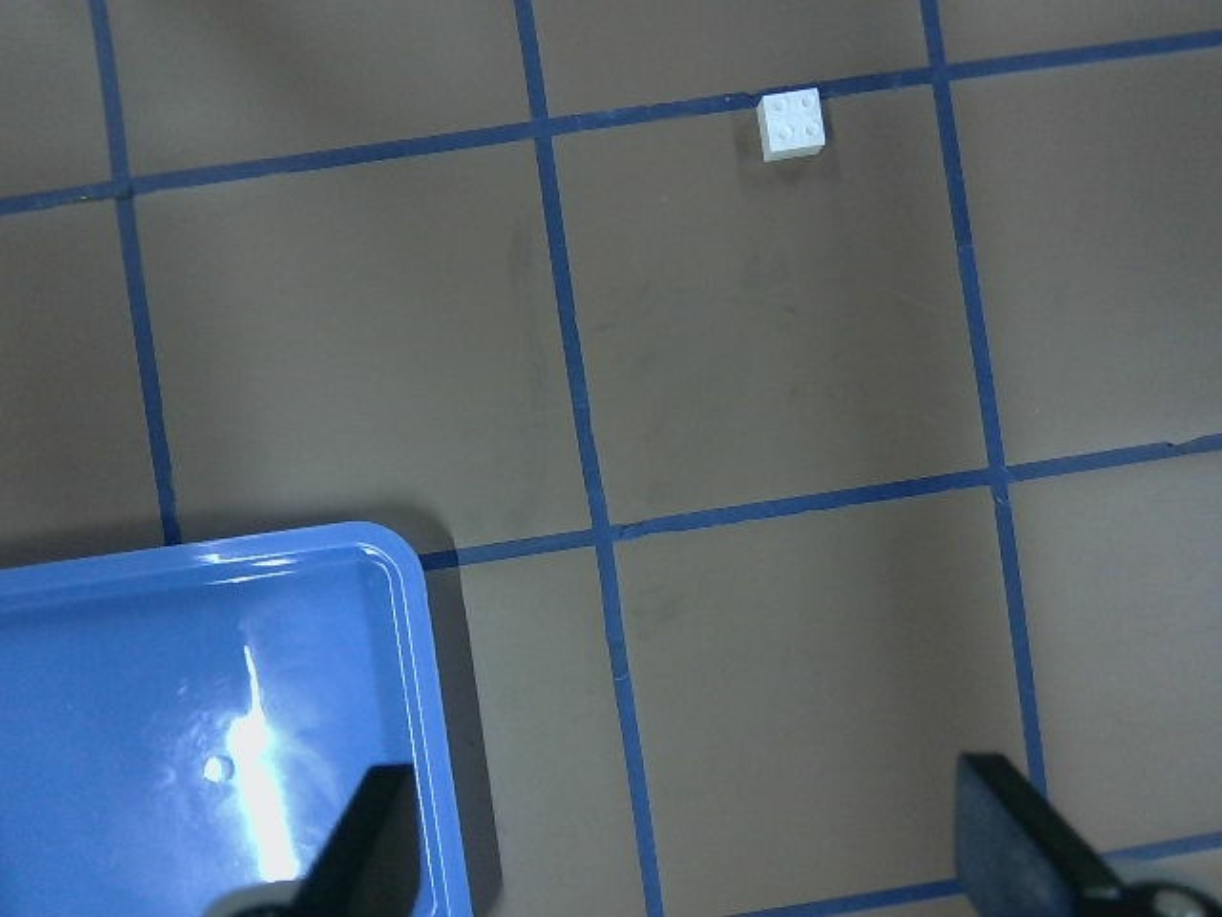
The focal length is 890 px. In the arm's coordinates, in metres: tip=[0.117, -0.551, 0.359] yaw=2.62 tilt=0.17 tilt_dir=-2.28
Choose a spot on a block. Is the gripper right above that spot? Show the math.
Block: at (791, 115)
Where the gripper would land: (620, 593)
Offset right in the picture ≈ 0.102 m
Offset up in the picture ≈ 0.268 m
Picture right, in the arm's axes = (cos(yaw), sin(yaw)) = (cos(2.62), sin(2.62)) = (-0.867, 0.498)
Picture up, in the arm's axes = (-sin(yaw), cos(yaw)) = (-0.498, -0.867)
Move = offset right × picture right + offset up × picture up = 0.102 × (-0.867, 0.498) + 0.268 × (-0.498, -0.867) = (-0.222, -0.182) m
New position = tip + move = (0.117, -0.551) + (-0.222, -0.182) = (-0.105, -0.733) m
Length of the move = √((-0.222)² + (-0.182)²) = 0.287 m
Lined up (within 0.02 m)? 0.287 ≥ 0.02, so no
